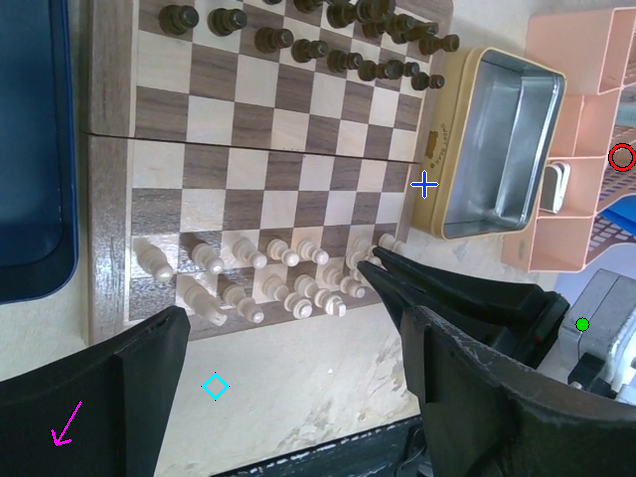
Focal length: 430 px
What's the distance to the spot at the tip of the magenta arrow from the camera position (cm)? 7.3 centimetres
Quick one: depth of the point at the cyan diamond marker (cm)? 37.2 centimetres
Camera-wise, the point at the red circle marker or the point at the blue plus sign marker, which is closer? The point at the blue plus sign marker
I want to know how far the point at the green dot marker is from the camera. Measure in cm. 18.1 centimetres
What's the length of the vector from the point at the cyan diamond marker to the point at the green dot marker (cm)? 29.4 centimetres
